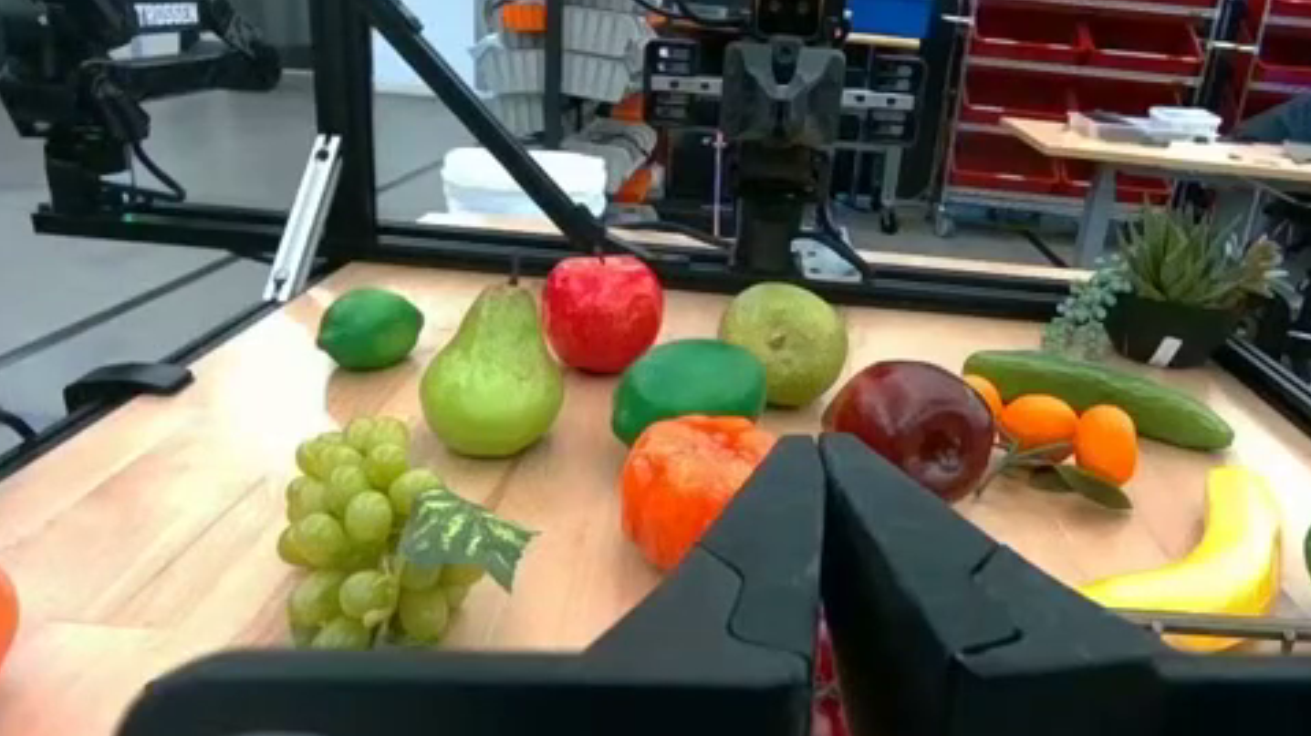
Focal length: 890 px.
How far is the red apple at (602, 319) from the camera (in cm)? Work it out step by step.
Actual size ≈ 7.3 cm
Edge pixels: (602, 258), (602, 373)
Size in the image = 373 − 258 = 115 px
Distance from the camera = focal length × actual size / size in the image = 890 × 7.3 / 115 = 56.5 cm
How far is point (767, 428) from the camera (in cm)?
52.4
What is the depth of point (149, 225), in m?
0.764
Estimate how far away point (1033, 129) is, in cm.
275.9
